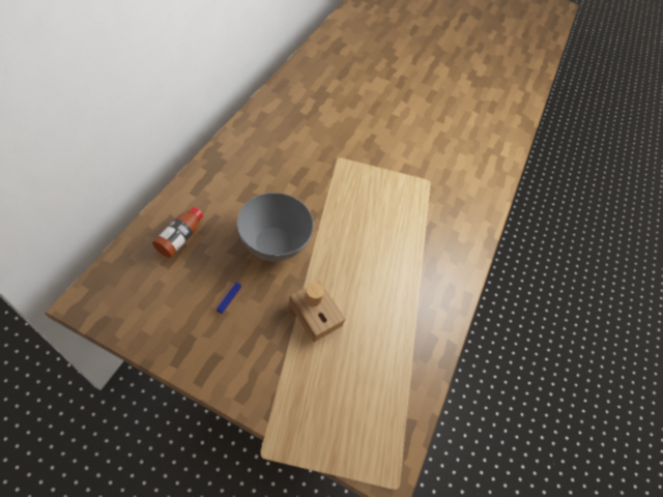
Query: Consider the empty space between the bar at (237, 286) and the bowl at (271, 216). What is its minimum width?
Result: 2.5 inches.
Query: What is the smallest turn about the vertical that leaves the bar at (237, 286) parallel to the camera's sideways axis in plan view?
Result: 63°.
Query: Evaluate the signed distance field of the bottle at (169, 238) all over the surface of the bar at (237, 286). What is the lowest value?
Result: 5.3 inches.
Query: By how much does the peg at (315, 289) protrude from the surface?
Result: 1.5 inches.
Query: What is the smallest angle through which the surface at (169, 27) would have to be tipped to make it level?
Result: 90°.
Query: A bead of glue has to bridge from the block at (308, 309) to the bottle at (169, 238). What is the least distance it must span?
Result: 9.6 inches.
